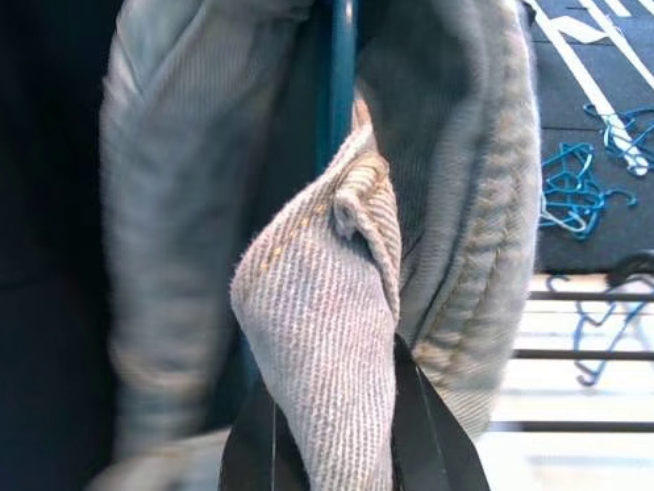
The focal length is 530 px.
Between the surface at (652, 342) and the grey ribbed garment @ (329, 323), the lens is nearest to the grey ribbed garment @ (329, 323).
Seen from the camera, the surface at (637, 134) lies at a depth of 1210 millimeters.
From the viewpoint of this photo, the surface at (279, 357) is 63 millimeters away.
